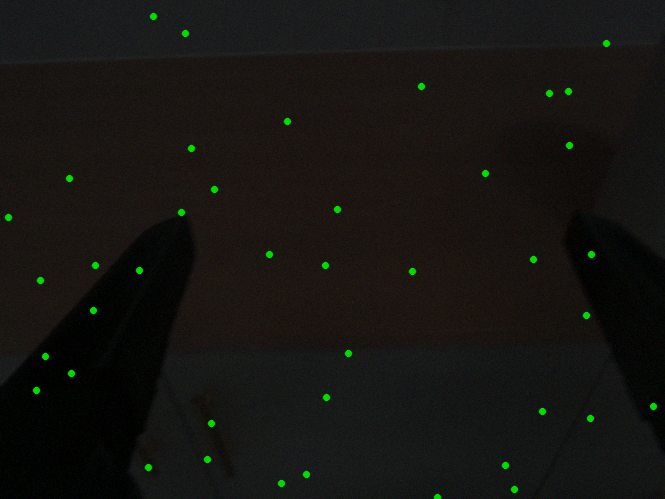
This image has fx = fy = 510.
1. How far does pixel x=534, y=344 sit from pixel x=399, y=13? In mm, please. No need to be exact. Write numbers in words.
six hundred five millimetres
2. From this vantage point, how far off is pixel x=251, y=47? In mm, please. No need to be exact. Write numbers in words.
eight hundred twenty-seven millimetres
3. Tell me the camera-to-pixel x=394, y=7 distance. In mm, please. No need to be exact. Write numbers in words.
seven hundred eighty-seven millimetres
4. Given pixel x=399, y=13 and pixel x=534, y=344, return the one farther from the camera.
pixel x=399, y=13
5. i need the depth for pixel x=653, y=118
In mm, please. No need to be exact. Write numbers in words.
three hundred sixty-seven millimetres
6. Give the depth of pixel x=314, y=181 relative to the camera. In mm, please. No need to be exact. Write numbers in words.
five hundred forty-seven millimetres
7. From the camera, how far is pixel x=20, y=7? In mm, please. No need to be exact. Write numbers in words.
seven hundred eighty-one millimetres
